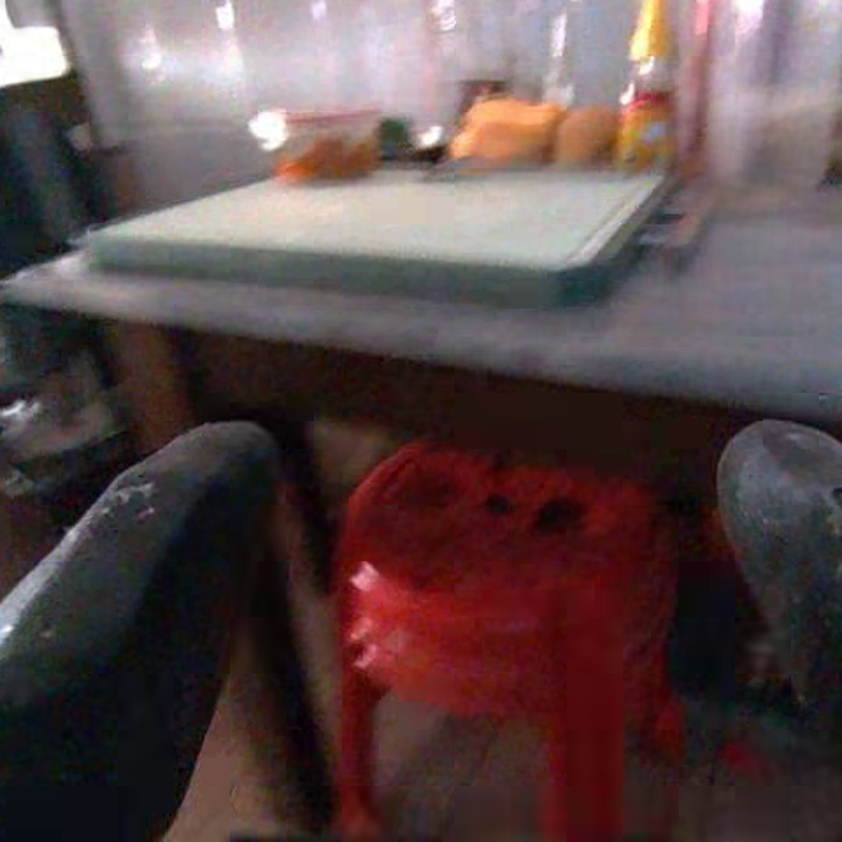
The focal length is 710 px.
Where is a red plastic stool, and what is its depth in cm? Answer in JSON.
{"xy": [511, 592], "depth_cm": 53.7}
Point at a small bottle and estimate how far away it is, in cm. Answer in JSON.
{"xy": [648, 144], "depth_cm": 59.6}
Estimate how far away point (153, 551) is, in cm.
6.5
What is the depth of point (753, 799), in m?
0.82
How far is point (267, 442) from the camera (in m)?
0.10
